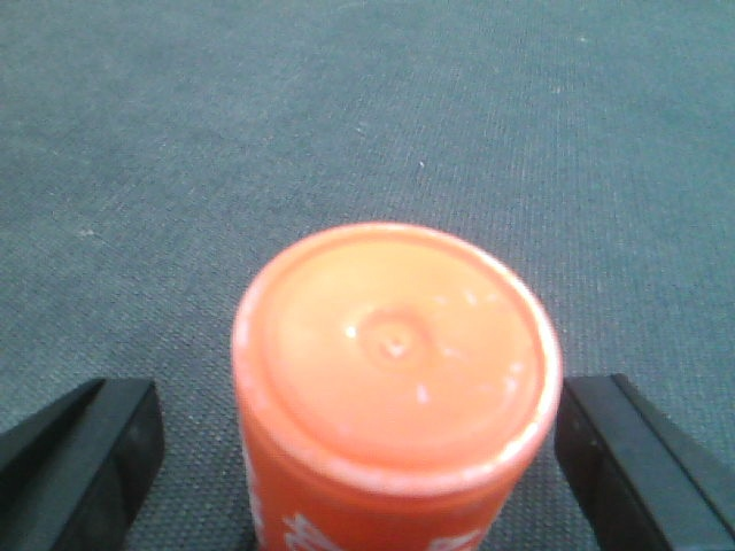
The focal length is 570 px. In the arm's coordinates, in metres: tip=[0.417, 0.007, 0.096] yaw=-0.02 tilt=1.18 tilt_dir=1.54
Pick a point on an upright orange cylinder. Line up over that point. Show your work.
Upright orange cylinder: at (396, 357)
Going straight down, the gripper lands at: (359, 393)
Offset right in the image ≈ 0.002 m
Offset up in the image ≈ -0.021 m, after correcting for the viewing angle (in raw pixels, the point is above the landing spot)
Image right, in the arm's axes = (cos(yaw), sin(yaw)) = (cos(-0.02), sin(-0.02)) = (1.000, -0.020)
Image up, in the arm's axes = (-sin(yaw), cos(yaw)) = (0.020, 1.000)
Move = offset right × image right + offset up × image up = 0.002 × (1.000, -0.020) + (-0.021) × (0.020, 1.000) = (0.002, -0.021) m
Target = tip + move = (0.417, 0.007) + (0.002, -0.021) = (0.419, -0.014) m
Length of the move = √(0.002² + (-0.021)²) = 0.021 m
Lined up to begin with (within 0.02 m)? 0.021 ≥ 0.02, so no
